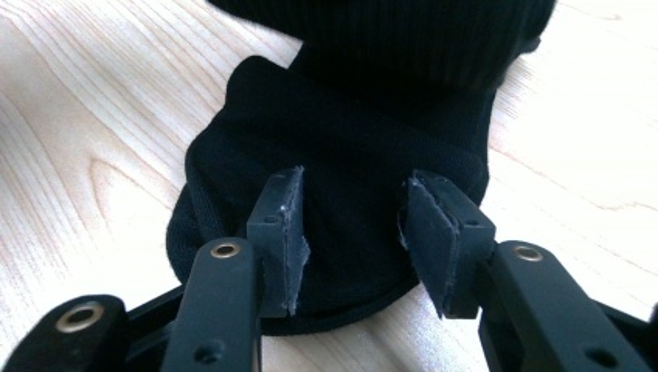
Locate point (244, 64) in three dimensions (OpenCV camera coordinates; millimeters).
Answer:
(-31, -45, 124)

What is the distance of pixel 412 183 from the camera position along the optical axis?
0.091 m

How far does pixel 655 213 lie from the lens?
0.115 metres

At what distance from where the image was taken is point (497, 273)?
6.0 cm

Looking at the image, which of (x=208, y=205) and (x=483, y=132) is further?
(x=483, y=132)

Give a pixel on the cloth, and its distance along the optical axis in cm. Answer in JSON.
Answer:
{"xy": [349, 177], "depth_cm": 10.6}

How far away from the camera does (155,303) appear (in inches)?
2.44

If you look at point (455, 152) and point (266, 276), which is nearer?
point (266, 276)

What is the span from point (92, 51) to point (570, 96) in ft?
0.696

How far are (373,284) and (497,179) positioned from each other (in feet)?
0.207

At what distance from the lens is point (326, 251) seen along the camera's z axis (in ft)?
0.316

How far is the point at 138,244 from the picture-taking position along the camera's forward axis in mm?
109

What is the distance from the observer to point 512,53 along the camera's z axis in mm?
72

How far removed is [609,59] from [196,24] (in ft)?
0.635

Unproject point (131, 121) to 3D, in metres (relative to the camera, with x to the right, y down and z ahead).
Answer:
(-0.079, -0.026, 0.134)

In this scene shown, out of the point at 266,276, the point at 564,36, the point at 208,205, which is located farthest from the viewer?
the point at 564,36

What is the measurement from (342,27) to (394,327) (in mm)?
82

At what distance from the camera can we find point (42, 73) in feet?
0.481
